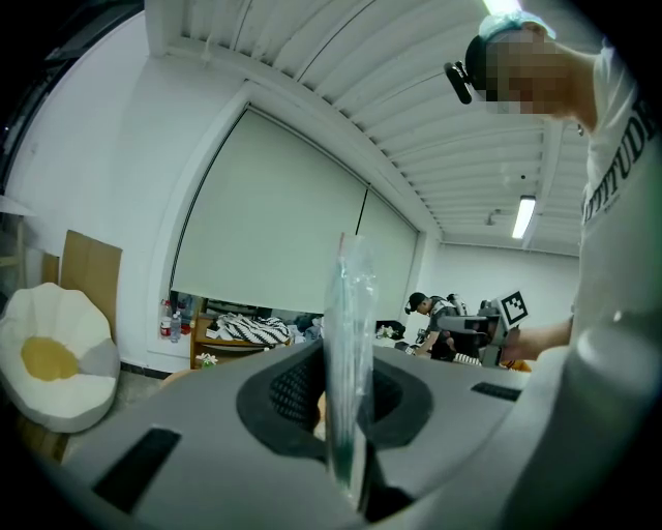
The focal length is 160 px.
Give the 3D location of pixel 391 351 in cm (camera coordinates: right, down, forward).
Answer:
(3.8, 5.3, 8.6)

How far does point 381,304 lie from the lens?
2.599 meters

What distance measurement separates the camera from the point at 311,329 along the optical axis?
6.041 ft

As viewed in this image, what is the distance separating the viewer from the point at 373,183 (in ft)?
6.769

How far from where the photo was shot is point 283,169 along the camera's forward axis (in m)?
1.380

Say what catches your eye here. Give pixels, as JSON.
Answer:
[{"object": "thin clear plastic pack", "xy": [351, 290]}]

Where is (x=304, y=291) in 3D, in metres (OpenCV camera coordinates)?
(-0.281, 0.286, 1.692)

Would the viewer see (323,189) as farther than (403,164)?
No

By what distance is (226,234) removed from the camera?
117.6 centimetres

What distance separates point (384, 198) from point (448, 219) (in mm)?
1729

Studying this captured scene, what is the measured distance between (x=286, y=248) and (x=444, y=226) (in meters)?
3.533

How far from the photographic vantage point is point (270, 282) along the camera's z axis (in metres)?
1.455

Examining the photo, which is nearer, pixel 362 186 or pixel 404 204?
pixel 362 186

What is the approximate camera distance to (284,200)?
1439mm

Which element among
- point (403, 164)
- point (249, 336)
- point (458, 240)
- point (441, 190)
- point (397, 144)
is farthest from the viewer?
point (458, 240)

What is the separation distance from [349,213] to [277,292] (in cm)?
128.0

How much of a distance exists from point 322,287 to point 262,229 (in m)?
0.922

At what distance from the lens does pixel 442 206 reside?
2448mm
